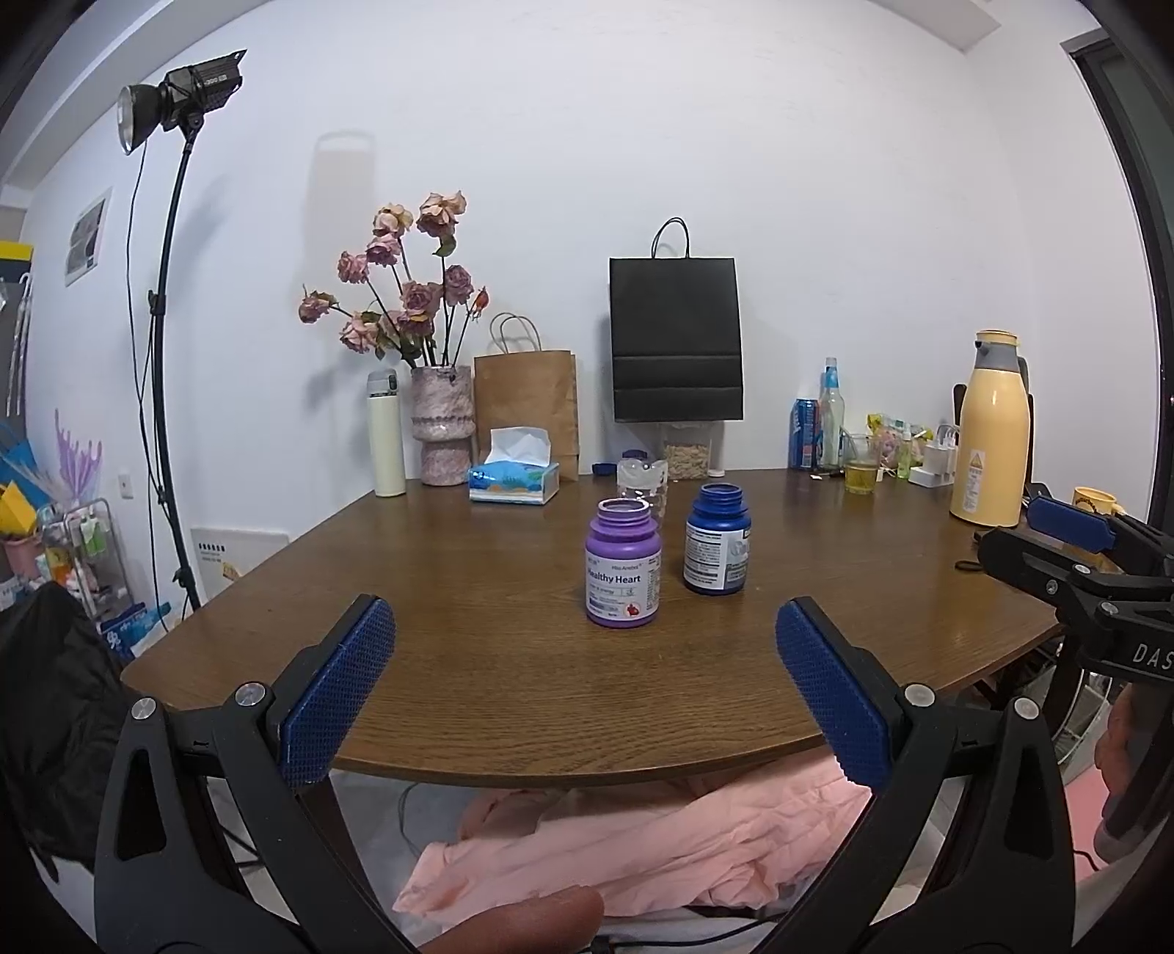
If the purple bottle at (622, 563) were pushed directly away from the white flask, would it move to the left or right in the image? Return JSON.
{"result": "right"}
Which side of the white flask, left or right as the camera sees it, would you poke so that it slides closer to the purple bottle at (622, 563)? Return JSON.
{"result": "left"}
